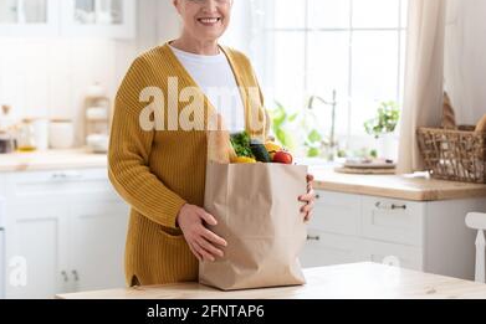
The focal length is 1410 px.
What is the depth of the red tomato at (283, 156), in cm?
294.0
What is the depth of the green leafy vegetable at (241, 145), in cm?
295.5
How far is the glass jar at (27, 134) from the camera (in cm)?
706.5
